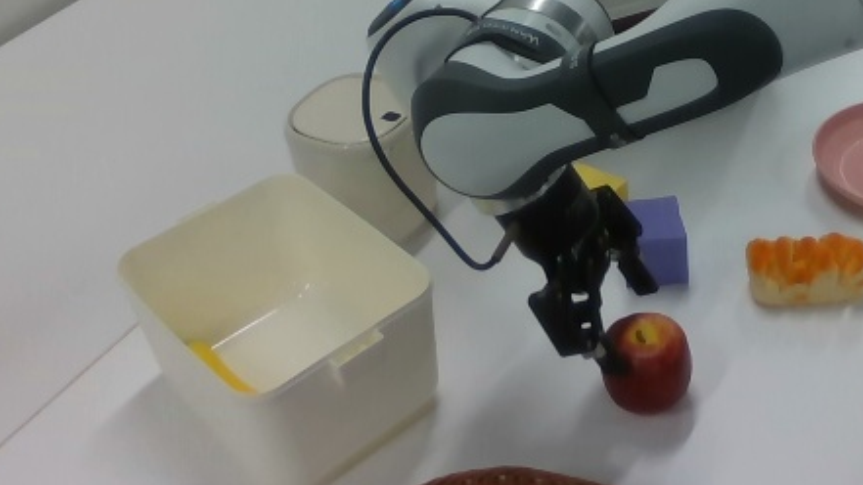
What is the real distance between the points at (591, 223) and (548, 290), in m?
0.06
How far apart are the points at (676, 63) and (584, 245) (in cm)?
31.3
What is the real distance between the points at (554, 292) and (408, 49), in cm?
22.0
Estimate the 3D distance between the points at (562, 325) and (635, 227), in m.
0.14
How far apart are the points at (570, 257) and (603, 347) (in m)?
0.08
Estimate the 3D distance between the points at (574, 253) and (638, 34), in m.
0.30
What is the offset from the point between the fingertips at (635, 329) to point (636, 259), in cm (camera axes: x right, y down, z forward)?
0.3, -5.6, 1.8
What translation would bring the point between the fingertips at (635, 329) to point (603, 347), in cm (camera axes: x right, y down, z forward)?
-2.9, 0.3, -5.2
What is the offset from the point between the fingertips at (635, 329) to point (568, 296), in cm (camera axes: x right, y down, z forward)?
-5.6, -3.5, -3.7
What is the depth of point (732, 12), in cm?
66.3
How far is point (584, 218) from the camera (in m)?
0.92
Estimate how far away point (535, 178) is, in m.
0.76
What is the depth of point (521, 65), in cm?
76.2
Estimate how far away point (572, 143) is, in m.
0.73
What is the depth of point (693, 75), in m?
0.68
